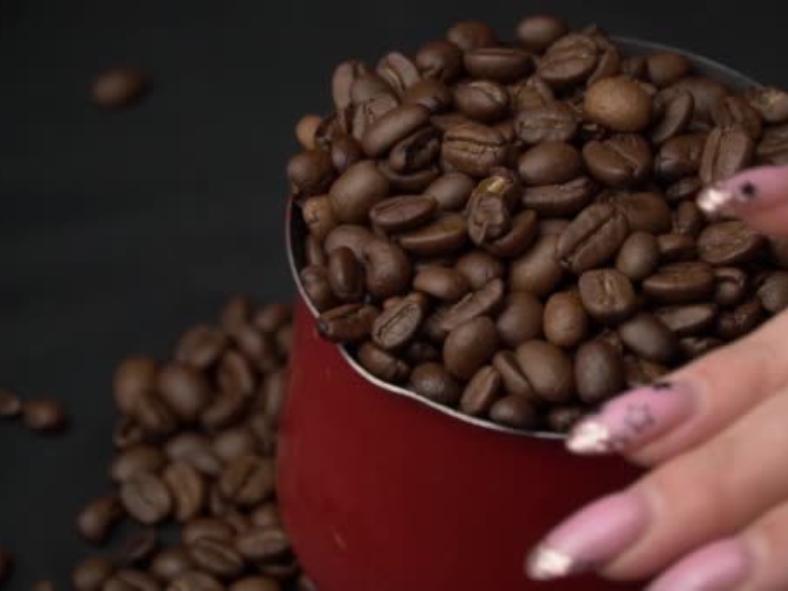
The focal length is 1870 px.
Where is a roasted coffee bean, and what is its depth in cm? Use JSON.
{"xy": [730, 242], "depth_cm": 29.5}
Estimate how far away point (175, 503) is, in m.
0.36
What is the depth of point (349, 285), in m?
0.29
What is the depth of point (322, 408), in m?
0.31
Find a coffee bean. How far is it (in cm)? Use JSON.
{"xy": [778, 104], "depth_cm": 31.7}
